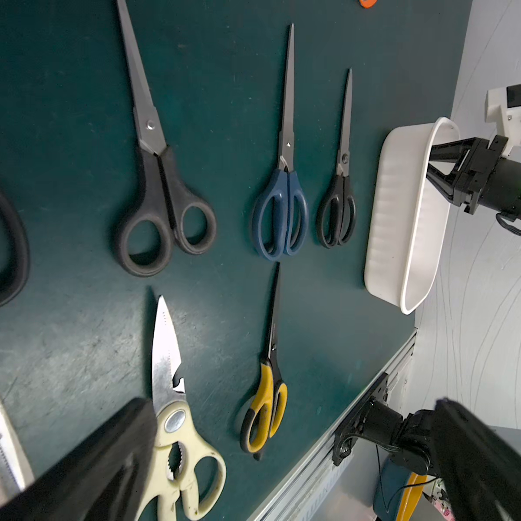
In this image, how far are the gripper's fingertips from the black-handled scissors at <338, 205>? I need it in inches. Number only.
9.5
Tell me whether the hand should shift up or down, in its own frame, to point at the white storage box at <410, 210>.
down
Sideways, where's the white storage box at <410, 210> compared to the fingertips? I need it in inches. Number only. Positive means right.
+5.4
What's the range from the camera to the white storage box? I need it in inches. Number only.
13.7
